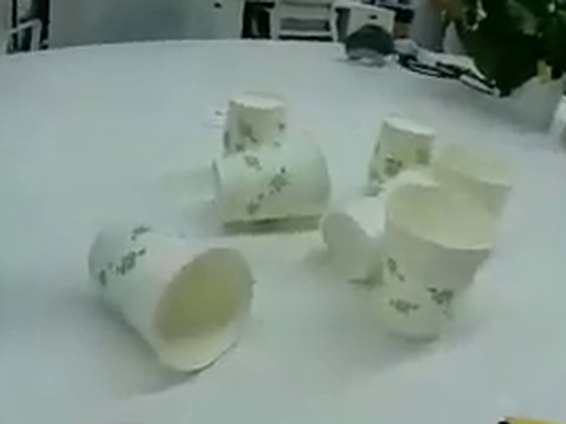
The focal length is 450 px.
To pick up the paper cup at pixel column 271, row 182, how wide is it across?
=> 0.057 m
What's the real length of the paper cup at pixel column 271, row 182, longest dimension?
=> 0.089 m
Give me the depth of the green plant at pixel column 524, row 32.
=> 0.668 m
